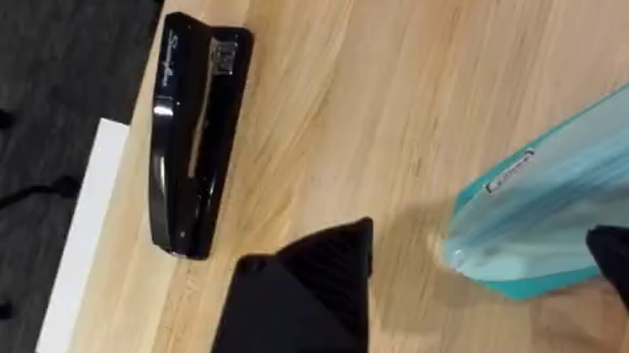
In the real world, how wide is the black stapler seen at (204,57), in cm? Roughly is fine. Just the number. 6
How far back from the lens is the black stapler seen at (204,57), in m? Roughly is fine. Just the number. 0.35
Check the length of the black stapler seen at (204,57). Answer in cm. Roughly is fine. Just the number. 17
